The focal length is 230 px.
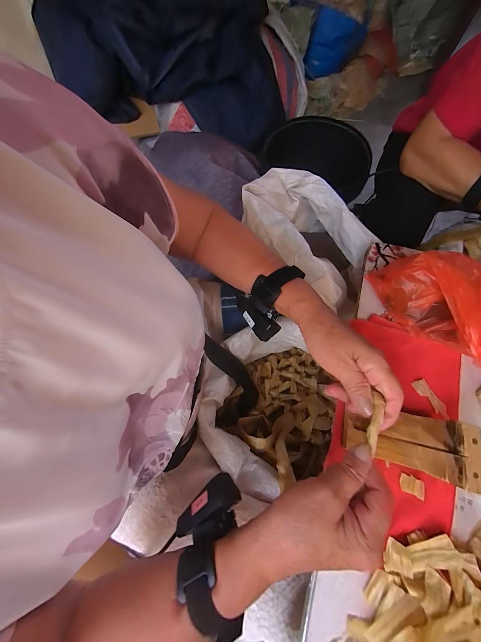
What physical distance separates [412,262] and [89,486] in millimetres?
420

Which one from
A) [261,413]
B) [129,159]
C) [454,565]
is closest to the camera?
[129,159]

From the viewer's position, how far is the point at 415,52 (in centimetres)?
121.8

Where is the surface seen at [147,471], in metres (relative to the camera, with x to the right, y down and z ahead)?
(-0.091, 0.145, 0.239)

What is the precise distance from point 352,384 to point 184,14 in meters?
1.11

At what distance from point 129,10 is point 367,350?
1.11 metres

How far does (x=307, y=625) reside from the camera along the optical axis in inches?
10.27

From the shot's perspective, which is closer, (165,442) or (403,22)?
(165,442)

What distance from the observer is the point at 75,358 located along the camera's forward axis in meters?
0.16

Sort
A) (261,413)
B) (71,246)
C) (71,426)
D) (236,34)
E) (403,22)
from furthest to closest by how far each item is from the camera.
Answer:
(403,22), (236,34), (261,413), (71,426), (71,246)

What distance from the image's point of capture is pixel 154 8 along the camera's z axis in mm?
640

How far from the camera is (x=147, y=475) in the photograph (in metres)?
0.24

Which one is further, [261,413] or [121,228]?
[261,413]

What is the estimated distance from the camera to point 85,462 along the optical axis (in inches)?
7.07

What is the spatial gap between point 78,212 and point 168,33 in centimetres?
95.8

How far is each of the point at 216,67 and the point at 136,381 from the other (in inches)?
42.83

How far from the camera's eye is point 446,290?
11.32 inches

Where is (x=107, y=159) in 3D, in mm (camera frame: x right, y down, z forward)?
(-104, -128, 179)

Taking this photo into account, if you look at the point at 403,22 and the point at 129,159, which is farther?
the point at 403,22

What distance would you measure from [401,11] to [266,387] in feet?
6.71

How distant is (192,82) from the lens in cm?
77.7

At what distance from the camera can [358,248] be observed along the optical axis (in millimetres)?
449

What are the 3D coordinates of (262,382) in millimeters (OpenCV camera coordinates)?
(50, 132, 519)
